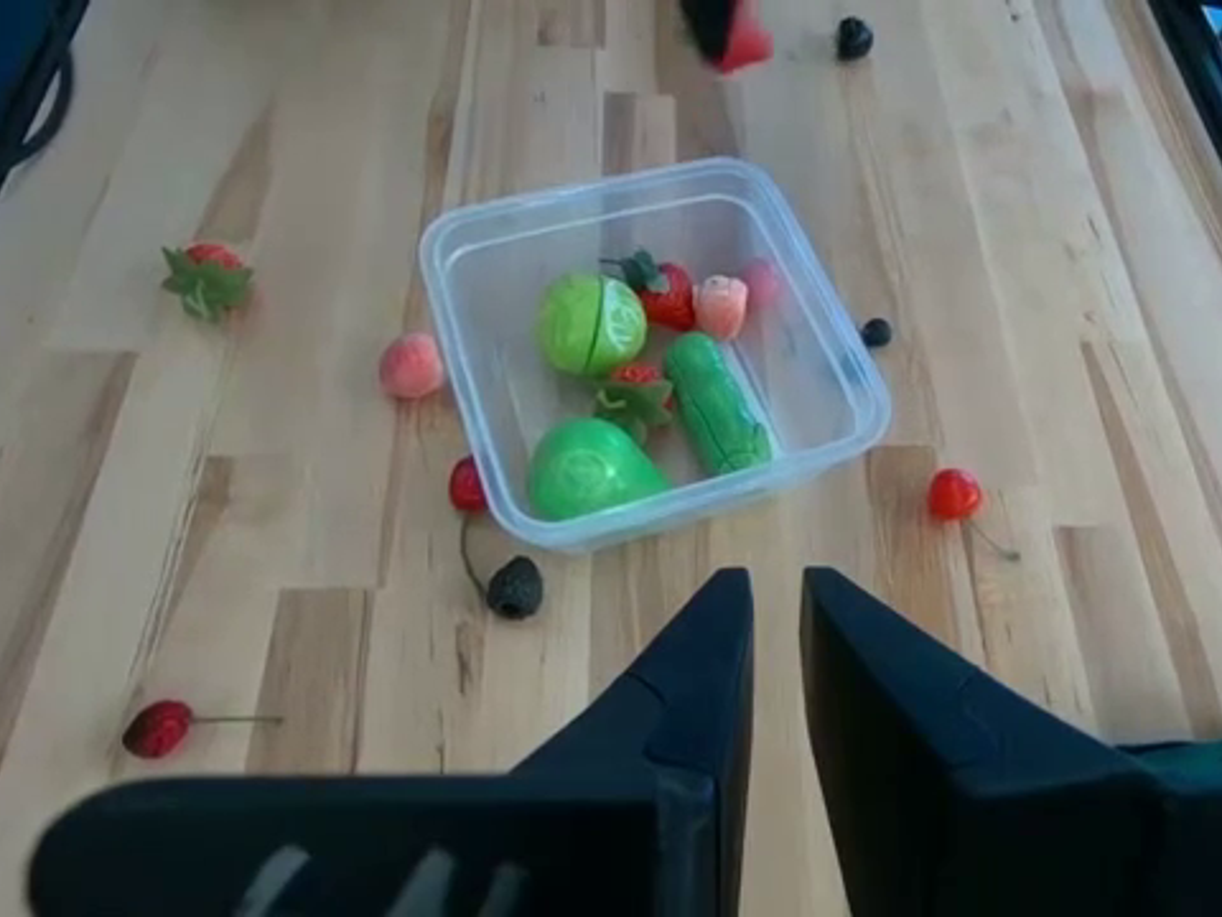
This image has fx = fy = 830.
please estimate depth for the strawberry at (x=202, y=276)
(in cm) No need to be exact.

40 cm

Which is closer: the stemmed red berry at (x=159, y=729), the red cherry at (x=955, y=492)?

The stemmed red berry

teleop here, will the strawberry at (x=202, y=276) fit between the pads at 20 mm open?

No

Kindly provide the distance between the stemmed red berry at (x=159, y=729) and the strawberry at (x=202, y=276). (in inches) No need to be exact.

8 in

